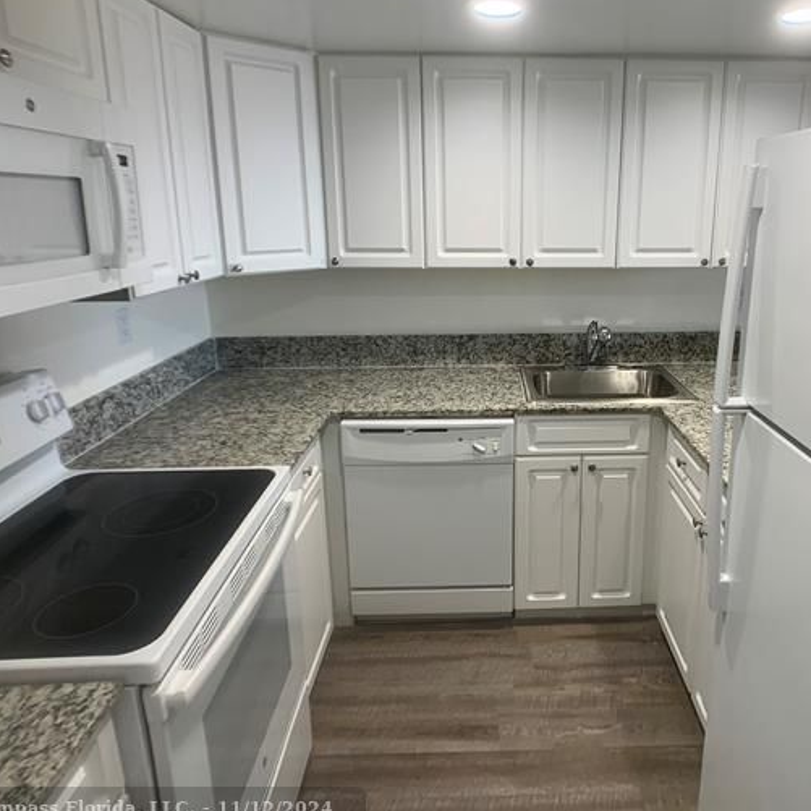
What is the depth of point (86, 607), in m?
1.029
